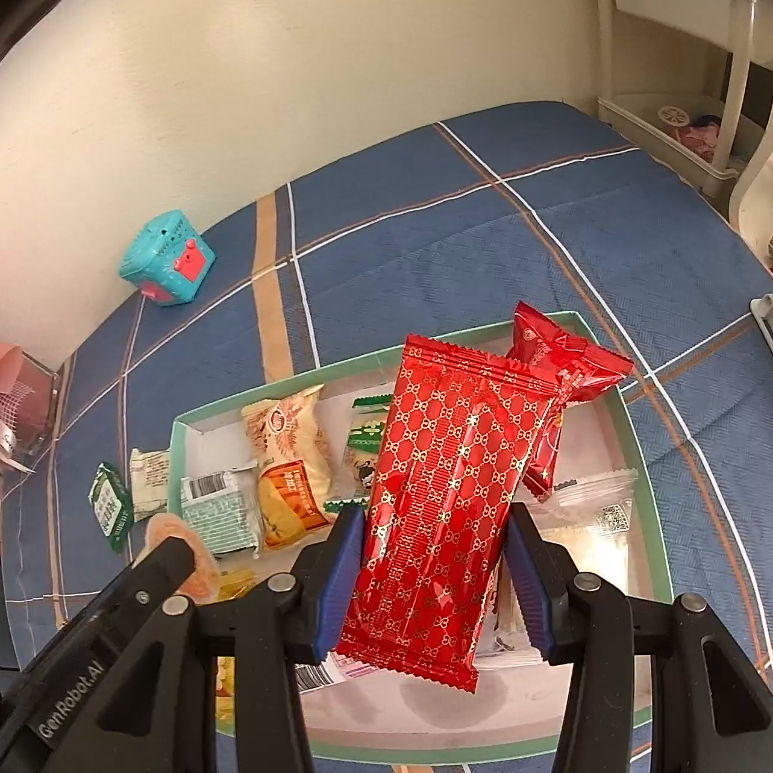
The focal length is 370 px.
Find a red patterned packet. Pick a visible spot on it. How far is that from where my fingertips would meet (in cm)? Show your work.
Where the fingertips would meet: at (430, 514), depth ≈ 12.9 cm
Red patterned packet: at (467, 412), depth ≈ 11.9 cm
Forward = object depth - fingertip depth = 11.9 - 12.9 = -1.0 cm
Right of the fingertips ≈ 1.2 cm
Down from the fingertips ≈ -3.7 cm
Distance = sqrt(forward^2 + right^2 + down^2) = sqrt((-1.0)^2 + 1.2^2 + (-3.7)^2) = 4.0 cm
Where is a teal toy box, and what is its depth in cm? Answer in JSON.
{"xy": [169, 260], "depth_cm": 27.6}
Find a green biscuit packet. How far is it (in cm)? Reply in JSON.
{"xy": [119, 510], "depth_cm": 22.6}
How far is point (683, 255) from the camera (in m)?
0.22
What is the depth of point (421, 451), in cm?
11.8
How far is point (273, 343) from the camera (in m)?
0.27
